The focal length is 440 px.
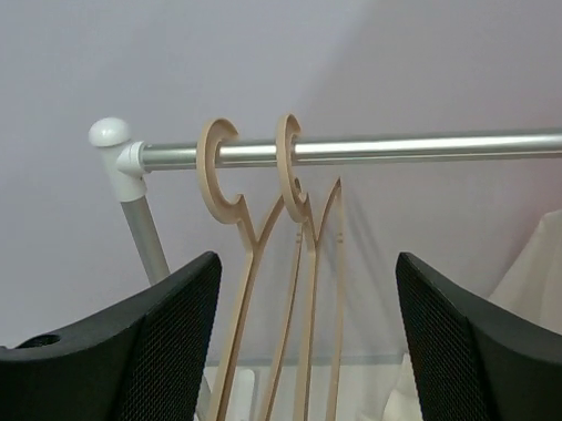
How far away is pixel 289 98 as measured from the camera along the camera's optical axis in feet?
1.737

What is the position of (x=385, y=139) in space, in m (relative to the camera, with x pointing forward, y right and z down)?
(0.287, 0.070, -0.048)

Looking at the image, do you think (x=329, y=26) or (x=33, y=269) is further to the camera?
(x=33, y=269)

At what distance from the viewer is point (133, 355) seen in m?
0.081

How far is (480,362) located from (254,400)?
735 mm

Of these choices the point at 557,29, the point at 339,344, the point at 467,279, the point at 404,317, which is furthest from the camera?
the point at 339,344

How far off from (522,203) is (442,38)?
10.06 inches

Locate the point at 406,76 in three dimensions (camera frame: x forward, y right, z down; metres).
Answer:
(0.494, 0.146, -0.156)

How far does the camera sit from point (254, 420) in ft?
2.350

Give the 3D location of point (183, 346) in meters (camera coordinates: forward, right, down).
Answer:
(0.110, -0.024, 0.034)

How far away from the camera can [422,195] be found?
581 millimetres

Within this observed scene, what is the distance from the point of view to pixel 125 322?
87 mm

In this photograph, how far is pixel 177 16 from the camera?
49.4 cm

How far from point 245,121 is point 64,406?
0.516 meters

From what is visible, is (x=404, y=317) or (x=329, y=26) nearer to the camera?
(x=404, y=317)

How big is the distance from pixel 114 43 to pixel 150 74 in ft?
0.168

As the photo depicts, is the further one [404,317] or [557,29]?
[557,29]

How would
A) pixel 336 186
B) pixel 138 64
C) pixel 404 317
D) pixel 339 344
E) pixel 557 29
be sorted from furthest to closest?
pixel 339 344
pixel 336 186
pixel 138 64
pixel 557 29
pixel 404 317

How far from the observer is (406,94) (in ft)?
1.659

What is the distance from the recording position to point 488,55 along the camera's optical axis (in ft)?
1.533

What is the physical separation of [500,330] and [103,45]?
0.559 meters

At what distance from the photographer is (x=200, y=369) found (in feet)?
0.420

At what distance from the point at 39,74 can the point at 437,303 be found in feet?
1.984
